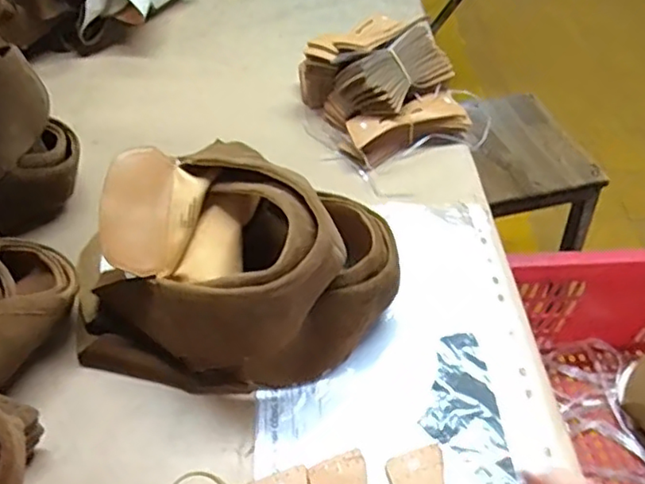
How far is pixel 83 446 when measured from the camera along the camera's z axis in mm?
450

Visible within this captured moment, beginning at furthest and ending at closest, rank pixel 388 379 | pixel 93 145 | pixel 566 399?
1. pixel 566 399
2. pixel 93 145
3. pixel 388 379

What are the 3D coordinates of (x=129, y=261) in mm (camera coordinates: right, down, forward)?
(-144, 15, 459)

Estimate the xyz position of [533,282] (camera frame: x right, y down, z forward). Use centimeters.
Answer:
(23.7, 4.5, 69.1)

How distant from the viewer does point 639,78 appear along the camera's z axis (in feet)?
7.340

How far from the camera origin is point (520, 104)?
1.133 m

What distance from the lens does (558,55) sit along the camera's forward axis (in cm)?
237.3

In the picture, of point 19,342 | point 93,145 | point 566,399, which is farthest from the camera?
point 566,399

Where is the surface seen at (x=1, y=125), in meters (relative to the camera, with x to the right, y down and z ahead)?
(-0.269, -0.097, 0.515)

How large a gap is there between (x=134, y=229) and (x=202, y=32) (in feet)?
1.438

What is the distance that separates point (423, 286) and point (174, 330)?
22.3 centimetres

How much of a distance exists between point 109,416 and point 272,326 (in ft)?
0.491

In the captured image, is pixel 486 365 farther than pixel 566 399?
No

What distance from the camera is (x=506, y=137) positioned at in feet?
3.482

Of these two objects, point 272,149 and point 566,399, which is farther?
point 566,399

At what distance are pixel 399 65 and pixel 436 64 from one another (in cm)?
5.5

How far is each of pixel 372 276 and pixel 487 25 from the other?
226.5 cm

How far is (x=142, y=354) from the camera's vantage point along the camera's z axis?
0.491 m

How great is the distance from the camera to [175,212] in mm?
480

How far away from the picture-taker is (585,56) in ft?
7.609

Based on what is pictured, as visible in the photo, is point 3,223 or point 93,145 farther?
point 93,145

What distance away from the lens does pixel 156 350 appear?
48.7 centimetres

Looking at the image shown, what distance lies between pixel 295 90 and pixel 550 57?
77.18 inches
